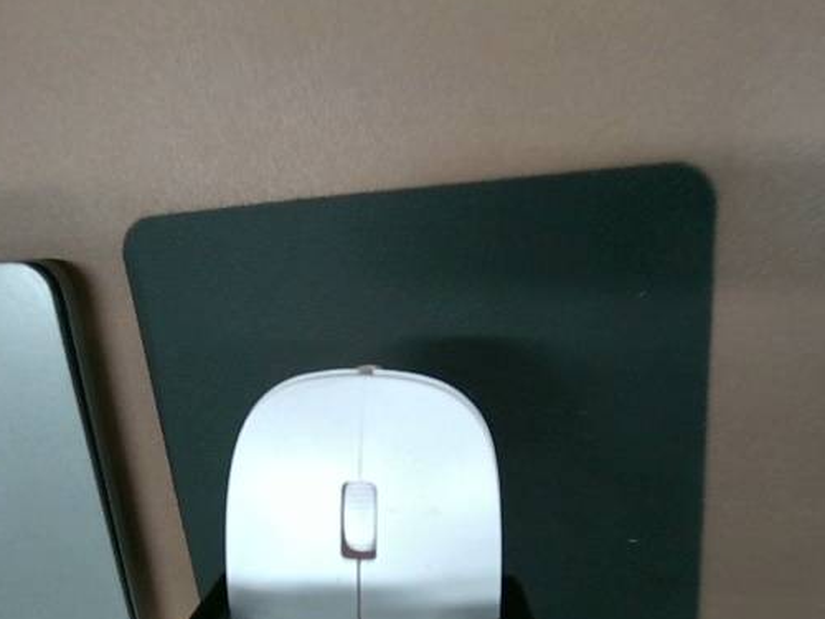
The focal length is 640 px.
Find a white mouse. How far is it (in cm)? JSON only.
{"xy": [363, 507], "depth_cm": 13.0}
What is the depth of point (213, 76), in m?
0.171
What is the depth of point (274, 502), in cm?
13.1
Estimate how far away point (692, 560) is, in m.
0.195
